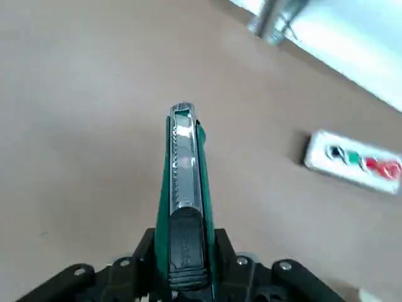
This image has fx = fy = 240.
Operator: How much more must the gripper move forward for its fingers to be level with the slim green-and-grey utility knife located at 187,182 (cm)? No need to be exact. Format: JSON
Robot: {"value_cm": 1}
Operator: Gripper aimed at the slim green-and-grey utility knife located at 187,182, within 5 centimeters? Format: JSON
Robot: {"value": true}
